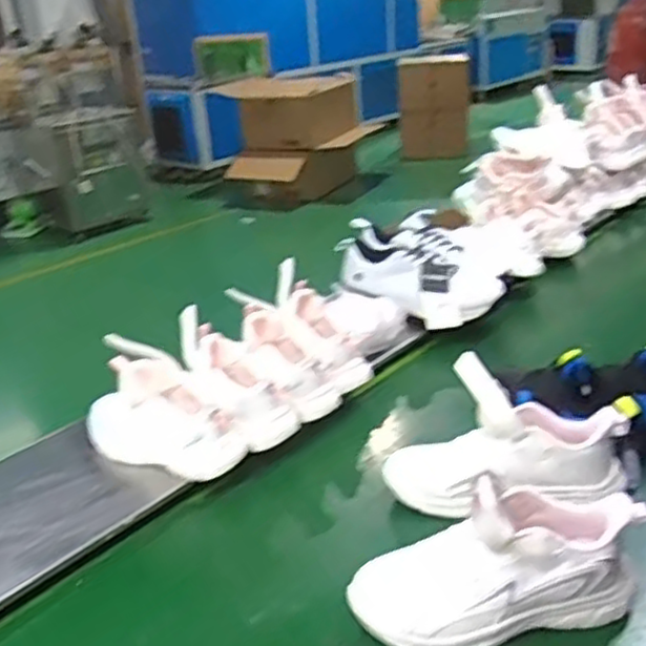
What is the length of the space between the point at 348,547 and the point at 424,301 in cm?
58.3

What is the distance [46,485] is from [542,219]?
1091 millimetres

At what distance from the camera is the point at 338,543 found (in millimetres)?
818

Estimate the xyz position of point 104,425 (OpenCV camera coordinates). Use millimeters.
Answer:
(-282, 133, 974)

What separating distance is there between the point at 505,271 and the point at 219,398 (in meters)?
0.72

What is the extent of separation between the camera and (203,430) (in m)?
0.92

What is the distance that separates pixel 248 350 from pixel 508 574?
0.51 meters

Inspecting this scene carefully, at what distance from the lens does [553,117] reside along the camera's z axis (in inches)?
72.67

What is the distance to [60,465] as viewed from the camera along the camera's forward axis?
108.7 centimetres

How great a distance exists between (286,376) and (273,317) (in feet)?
0.31

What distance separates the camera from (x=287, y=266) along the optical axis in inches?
45.75

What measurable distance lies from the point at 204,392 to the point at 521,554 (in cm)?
44.5

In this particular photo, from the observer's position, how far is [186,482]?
0.93m

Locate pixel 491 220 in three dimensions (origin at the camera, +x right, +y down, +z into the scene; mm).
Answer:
(355, -217, 1569)

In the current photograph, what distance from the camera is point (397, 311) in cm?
125.9

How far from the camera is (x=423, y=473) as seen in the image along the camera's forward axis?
883mm

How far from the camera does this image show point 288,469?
1.16m

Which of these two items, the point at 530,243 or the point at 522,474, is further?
the point at 530,243

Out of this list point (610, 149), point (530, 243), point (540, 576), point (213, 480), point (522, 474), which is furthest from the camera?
point (610, 149)

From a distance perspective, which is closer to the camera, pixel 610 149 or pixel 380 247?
pixel 380 247

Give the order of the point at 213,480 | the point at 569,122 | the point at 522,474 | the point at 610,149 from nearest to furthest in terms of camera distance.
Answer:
the point at 522,474 < the point at 213,480 < the point at 610,149 < the point at 569,122

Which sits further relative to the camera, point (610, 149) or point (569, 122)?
point (569, 122)

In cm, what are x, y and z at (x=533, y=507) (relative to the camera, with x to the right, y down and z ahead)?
(20.7, 18.2, 73.4)
